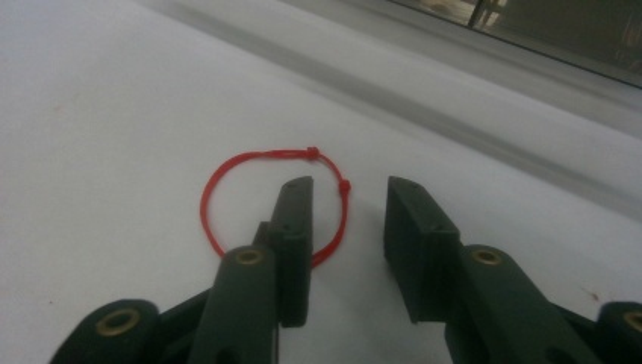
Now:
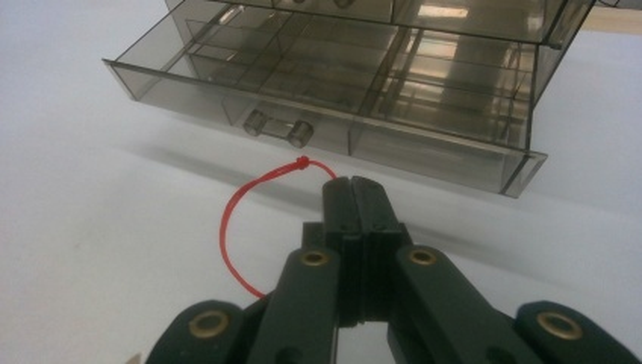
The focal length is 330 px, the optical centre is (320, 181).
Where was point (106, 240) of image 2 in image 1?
[99, 109]
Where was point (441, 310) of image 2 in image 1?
on the gripper
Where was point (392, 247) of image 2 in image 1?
on the gripper
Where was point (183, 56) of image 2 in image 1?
out of view
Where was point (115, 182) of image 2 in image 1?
[117, 39]
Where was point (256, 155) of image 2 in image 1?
[310, 32]
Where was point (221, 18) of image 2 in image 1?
out of view
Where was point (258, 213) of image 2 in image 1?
[308, 103]
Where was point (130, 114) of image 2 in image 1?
out of view
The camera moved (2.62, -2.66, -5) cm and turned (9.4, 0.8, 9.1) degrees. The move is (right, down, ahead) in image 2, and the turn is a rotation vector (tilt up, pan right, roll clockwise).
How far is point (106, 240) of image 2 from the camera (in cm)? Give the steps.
Match in image 1: (99, 109)
Lens distortion: small
With the camera's turn undone = (99, 109) rotated by (-9.4, -0.8, -9.1) degrees = (91, 199)
Shift in y = 199 - 240 = -41 px
Pixels from centre = 199 - 181 = 18 px
Depth = (focal length × move down - pixels from centre × move ahead) / shift = (330 × (-2.66) - 18 × (-5)) / (-41) = (-877.8 - (-90)) / (-41) = -787.8 / (-41) = 19.2 cm
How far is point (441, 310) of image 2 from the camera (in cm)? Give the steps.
Match in image 1: it moves with the camera, so can't triangulate
Depth ≈ 5.6 cm
